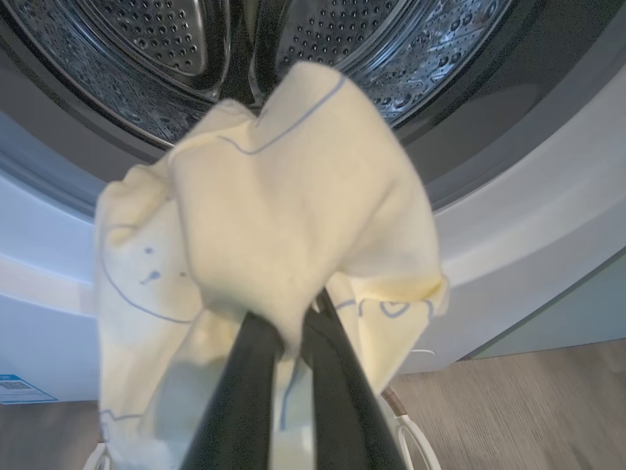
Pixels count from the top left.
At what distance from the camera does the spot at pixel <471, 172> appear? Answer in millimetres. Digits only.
198
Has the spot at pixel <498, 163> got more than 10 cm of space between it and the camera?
yes
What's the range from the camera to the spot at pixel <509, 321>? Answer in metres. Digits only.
0.366
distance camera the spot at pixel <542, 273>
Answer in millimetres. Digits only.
279
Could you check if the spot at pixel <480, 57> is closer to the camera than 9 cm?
no
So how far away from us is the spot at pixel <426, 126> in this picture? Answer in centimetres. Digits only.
22.5
